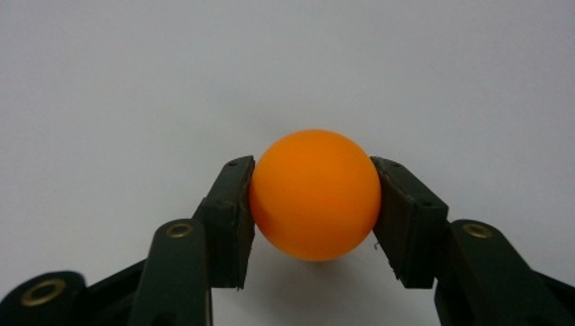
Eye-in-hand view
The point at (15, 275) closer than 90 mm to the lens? no
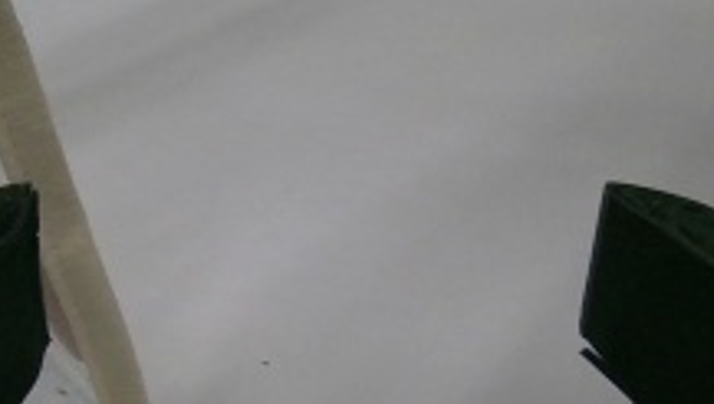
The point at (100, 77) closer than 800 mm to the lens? yes
